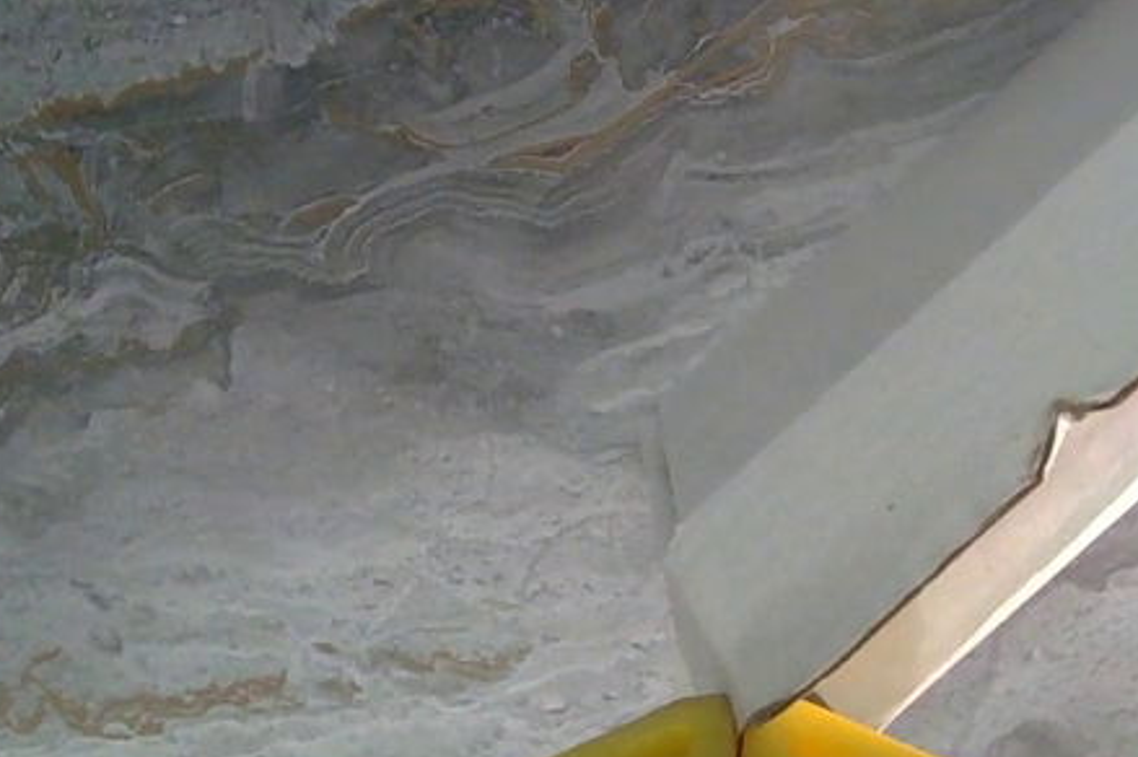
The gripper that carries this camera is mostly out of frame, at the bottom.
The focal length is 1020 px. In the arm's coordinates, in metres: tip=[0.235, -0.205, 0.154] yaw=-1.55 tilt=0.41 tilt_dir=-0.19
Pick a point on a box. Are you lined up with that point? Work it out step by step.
Box: at (1095, 268)
Spot straight below the gripper: (675, 500)
Error right in the image ≈ 0.037 m
Error up in the image ≈ 0.045 m
Image right, in the arm's axes = (cos(yaw), sin(yaw)) = (cos(-1.55), sin(-1.55)) = (0.021, -1.000)
Image up, in the arm's axes = (-sin(yaw), cos(yaw)) = (1.000, 0.021)
Move = error right · image right + error up · image up = 0.037 · (0.021, -1.000) + 0.045 · (1.000, 0.021) = (0.046, -0.036) m
New position = tip + move = (0.235, -0.205) + (0.046, -0.036) = (0.281, -0.241) m
Distance to move = √(0.046² + (-0.036)²) = 0.058 m
Lined up (within 0.02 m)? 0.058 ≥ 0.02, so no
